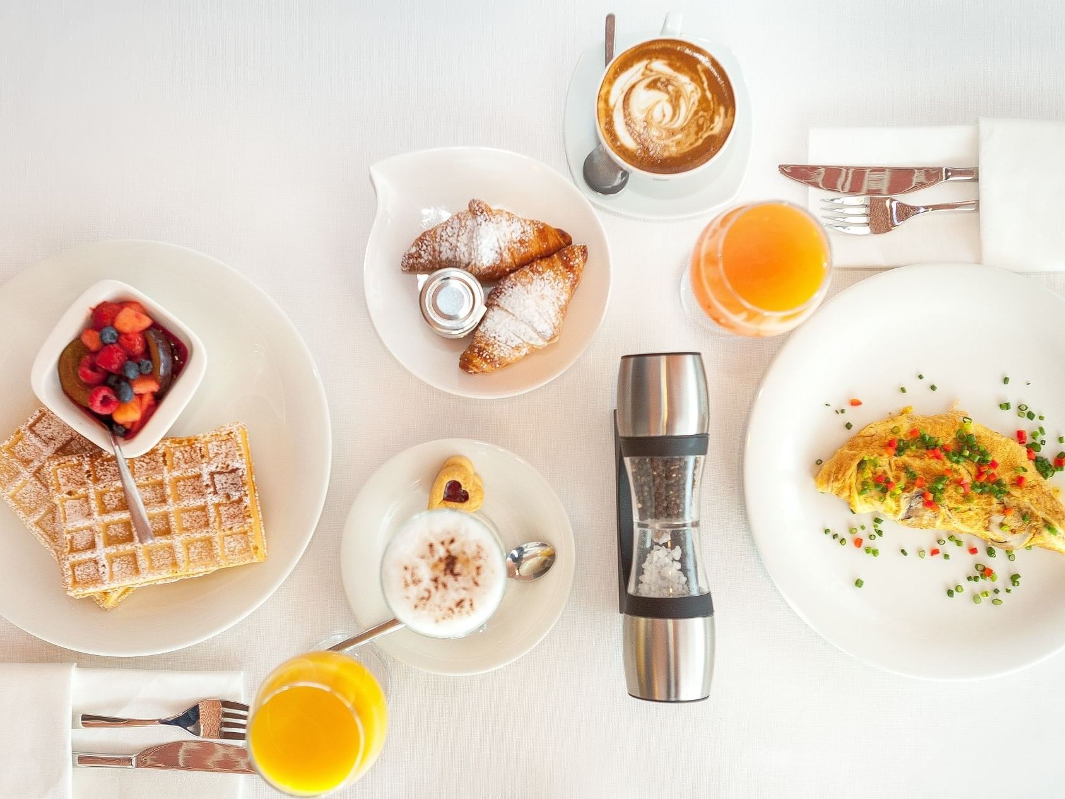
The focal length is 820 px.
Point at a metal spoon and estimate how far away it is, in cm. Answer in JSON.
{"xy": [517, 571], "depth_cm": 52.7}
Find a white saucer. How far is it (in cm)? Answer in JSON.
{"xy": [513, 526], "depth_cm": 54.3}
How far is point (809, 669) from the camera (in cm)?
55.6
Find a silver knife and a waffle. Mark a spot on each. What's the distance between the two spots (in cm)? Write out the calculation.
Silver knife: pixel (876, 177), depth ≈ 54.7 cm
Waffle: pixel (173, 505), depth ≈ 52.0 cm
Difference across the image ≈ 50.2 cm
Depth difference = 54.7 - 52.0 = 2.7 cm
Straight-line distance = √(difference across the image² + depth difference²) = √(50.2² + 2.7²) = 50.3 cm
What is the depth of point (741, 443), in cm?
55.5
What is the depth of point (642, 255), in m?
0.558
